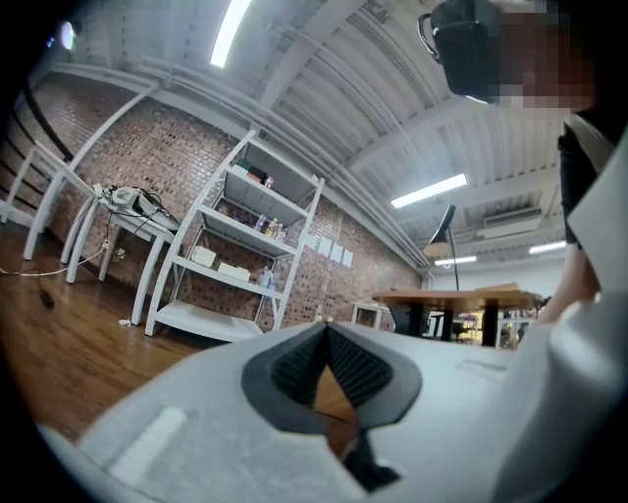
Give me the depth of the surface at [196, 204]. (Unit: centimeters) 86.5cm
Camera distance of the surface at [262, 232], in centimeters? 171.0cm
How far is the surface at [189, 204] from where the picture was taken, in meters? 1.265m
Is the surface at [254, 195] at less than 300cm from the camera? Yes
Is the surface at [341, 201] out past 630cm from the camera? No
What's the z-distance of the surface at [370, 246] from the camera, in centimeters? 299.4cm
